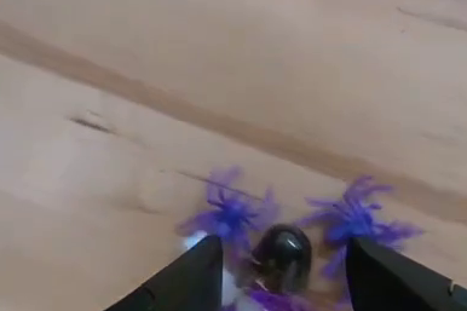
Q: Gripper needs to go left or right to reach the purple spider near (238, 214)?
Options: right | left
A: left
Q: distance gripper fingertips→the dark bead near (282, 254), in cm?
A: 1.2cm
Q: I need the approach-axis distance from the fingertips to the purple spider near (238, 214). [cm]
A: 2.0cm
